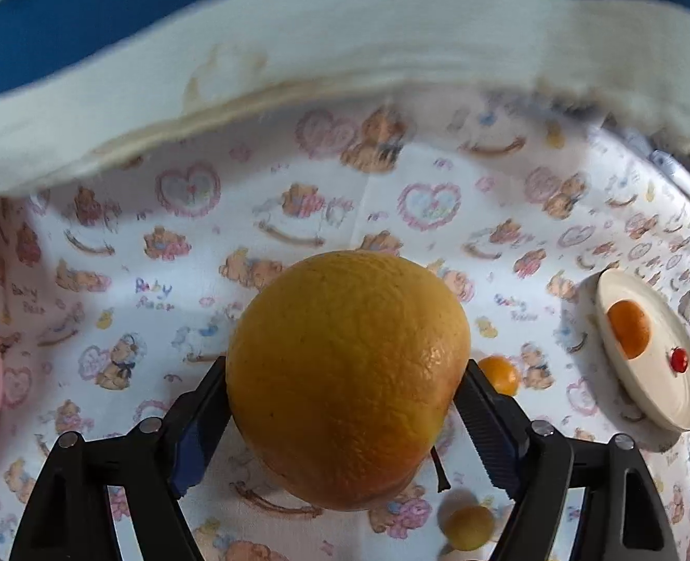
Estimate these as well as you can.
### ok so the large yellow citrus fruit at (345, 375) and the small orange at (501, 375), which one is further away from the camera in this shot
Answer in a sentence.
Comparing the large yellow citrus fruit at (345, 375) with the small orange at (501, 375), the object at greater depth is the small orange.

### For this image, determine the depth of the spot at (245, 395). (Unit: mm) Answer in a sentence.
In camera coordinates, the spot at (245, 395) has a depth of 85 millimeters.

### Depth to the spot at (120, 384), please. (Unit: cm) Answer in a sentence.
From where the picture was taken, the spot at (120, 384) is about 13.6 centimeters away.

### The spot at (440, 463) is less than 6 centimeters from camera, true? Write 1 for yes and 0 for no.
0

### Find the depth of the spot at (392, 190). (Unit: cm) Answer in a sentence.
The z-distance from the camera to the spot at (392, 190) is 16.5 centimeters.

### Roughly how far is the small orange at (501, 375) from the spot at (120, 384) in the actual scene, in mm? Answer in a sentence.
Going straight from the small orange at (501, 375) to the spot at (120, 384) covers 209 millimeters.

